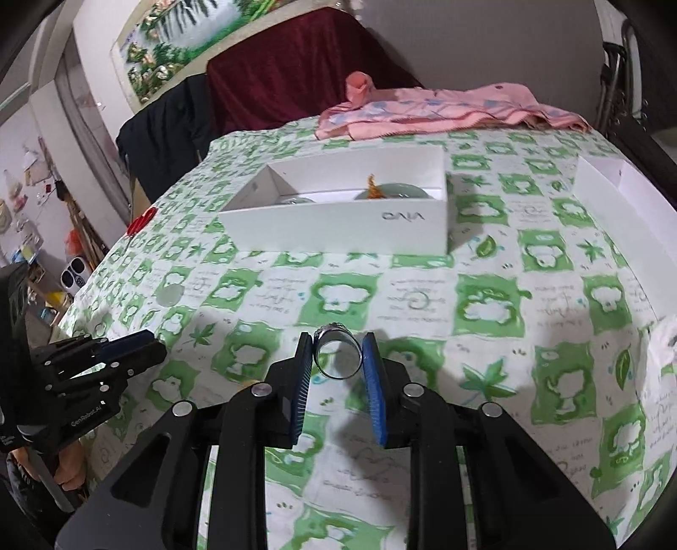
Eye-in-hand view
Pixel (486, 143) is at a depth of 0.27 m.
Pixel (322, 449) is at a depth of 0.10 m.
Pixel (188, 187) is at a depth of 0.47 m.
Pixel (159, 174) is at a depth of 0.81 m.
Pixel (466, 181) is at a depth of 0.22 m.
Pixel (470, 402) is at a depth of 0.10 m.
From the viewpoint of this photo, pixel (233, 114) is 0.59 m away.
